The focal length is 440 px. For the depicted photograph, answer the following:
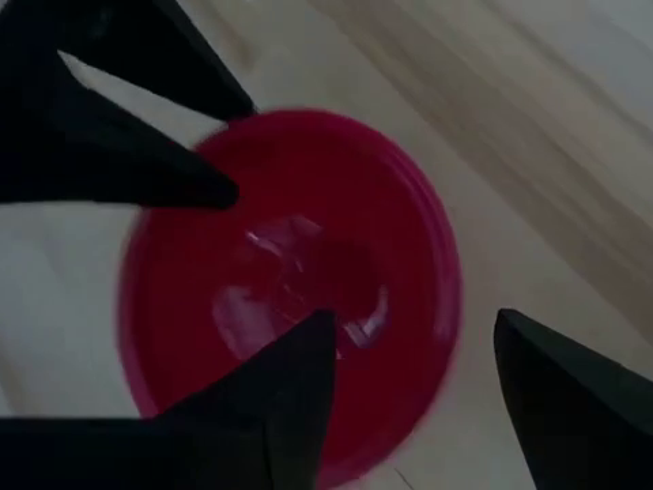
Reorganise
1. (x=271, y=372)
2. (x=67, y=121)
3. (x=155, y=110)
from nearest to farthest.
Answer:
(x=271, y=372) → (x=67, y=121) → (x=155, y=110)

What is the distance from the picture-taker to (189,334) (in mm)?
155

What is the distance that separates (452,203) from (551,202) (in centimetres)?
3.6

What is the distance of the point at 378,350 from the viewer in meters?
0.139

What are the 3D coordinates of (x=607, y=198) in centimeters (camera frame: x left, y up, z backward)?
(-9.9, 1.7, -14.6)

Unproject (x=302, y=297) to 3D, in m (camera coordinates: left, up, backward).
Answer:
(0.008, -0.018, -0.158)

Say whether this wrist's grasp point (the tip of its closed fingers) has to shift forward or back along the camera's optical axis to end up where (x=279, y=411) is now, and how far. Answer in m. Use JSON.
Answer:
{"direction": "back", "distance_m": 0.046}

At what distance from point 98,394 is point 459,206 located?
19.2 cm

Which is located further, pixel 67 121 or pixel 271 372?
pixel 67 121

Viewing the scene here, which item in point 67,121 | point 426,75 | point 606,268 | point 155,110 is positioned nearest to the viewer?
point 67,121

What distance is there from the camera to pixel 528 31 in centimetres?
16.5

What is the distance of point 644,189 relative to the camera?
142 mm

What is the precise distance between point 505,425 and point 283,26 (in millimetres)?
196

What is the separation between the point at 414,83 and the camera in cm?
18.2

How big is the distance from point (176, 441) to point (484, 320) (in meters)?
0.140

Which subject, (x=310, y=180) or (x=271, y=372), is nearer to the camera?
(x=271, y=372)

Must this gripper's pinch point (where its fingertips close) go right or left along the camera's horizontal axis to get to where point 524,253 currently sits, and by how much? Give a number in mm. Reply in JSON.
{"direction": "right", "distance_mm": 50}

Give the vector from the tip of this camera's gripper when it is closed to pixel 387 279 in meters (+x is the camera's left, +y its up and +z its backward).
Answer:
(0.002, 0.008, -0.037)

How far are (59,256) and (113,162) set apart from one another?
0.160 m

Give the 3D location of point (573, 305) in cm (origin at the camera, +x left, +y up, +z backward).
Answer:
(-8.6, -2.1, -14.6)

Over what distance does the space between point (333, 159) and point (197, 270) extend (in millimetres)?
61

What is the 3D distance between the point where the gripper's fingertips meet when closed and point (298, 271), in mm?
61

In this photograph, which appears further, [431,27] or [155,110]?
[155,110]

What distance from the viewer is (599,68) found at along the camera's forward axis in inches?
6.02

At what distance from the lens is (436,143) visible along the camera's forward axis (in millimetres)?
174

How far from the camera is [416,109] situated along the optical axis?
17.9 centimetres

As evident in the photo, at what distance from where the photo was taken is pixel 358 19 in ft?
0.645
